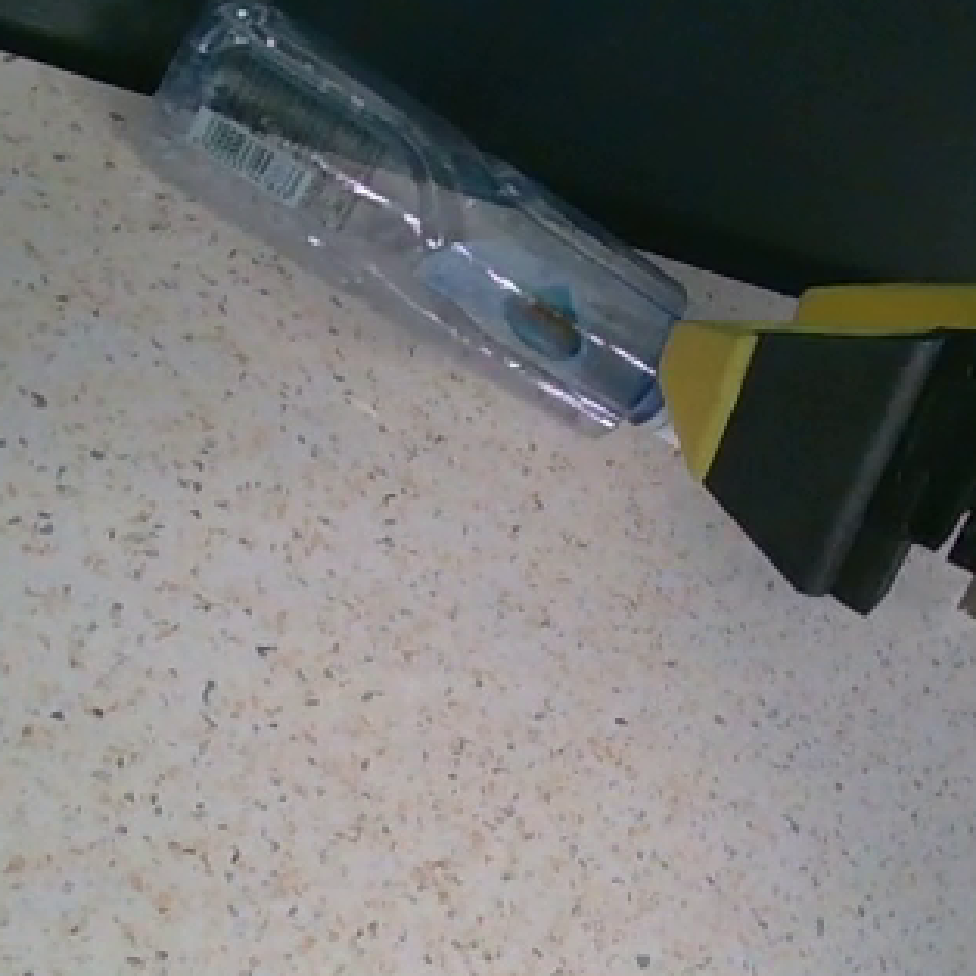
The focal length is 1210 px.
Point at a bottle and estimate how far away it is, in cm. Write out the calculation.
Position in the image: (331, 166)
Opposite edges: (375, 302), (476, 149)
Apparent size = sqrt((476 - 375)^2 + (302 - 149)^2) = 183 px
Physical size: about 5.3 cm
Distance from the camera = focal length * physical size / apparent size = 1210 * 5.3 / 183 = 35.0 cm
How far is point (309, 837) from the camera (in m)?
0.293
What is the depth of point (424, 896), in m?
0.306
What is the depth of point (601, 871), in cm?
34.0
